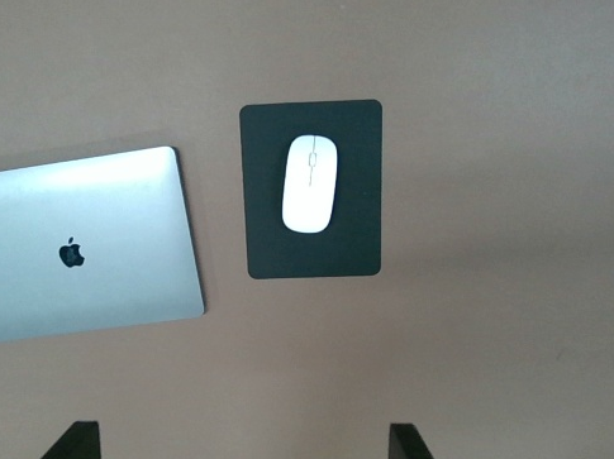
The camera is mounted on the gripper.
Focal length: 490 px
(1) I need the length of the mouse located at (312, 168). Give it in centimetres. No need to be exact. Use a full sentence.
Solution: Measured end to end, the mouse located at (312, 168) is approximately 11 centimetres.
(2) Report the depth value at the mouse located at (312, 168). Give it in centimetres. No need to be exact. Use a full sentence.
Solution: Looking through the camera, the mouse located at (312, 168) is about 56 centimetres away.
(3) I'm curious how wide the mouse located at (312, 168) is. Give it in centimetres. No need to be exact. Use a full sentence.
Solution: The width across the mouse located at (312, 168) works out to 6 centimetres.
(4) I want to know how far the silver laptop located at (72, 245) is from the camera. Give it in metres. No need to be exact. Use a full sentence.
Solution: The distance from the camera to the silver laptop located at (72, 245) is 0.60 metres.
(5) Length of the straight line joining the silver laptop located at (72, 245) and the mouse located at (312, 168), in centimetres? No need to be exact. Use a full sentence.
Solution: The silver laptop located at (72, 245) and the mouse located at (312, 168) sit about 31 centimetres from each other.
